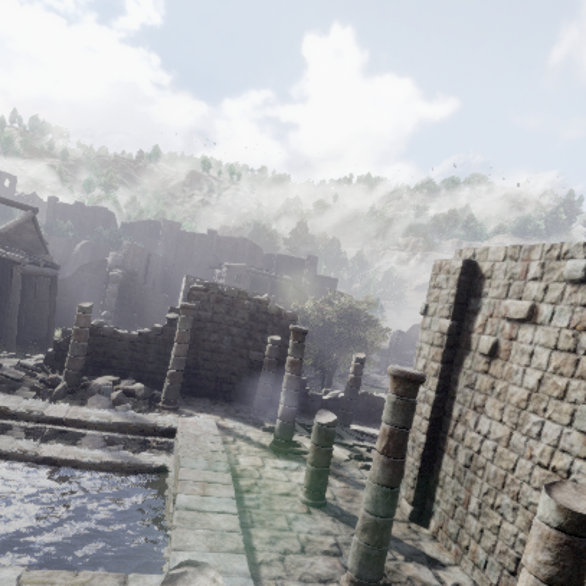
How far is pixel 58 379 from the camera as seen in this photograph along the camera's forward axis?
15.9 m

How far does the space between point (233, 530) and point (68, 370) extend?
10.3m

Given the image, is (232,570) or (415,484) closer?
(232,570)

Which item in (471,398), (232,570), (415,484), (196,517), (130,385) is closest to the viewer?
(232,570)

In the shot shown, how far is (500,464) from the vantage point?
893cm

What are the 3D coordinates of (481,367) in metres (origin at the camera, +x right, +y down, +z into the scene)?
(4.15, 1.70, 10.11)

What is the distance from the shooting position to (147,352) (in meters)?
19.0

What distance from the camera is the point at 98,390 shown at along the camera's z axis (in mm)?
15635

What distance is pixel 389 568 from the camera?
28.2ft

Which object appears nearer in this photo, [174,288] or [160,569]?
[160,569]

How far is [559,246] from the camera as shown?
893 centimetres

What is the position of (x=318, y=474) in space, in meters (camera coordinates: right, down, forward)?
(0.61, 4.39, 10.67)

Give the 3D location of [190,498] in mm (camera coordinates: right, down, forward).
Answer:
(-2096, 4233, 9007)

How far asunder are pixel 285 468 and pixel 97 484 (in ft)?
16.6

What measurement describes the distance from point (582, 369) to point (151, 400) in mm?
13455

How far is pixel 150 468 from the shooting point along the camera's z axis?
1155 centimetres

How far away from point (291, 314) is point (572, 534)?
16.6 metres

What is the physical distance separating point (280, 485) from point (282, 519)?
1744mm

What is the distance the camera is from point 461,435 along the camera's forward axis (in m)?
10.2

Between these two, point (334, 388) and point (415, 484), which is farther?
point (334, 388)

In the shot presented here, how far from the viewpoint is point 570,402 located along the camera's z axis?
782 centimetres

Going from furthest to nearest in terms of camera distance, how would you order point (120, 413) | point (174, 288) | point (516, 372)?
point (174, 288), point (120, 413), point (516, 372)

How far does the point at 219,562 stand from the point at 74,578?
2.17 metres
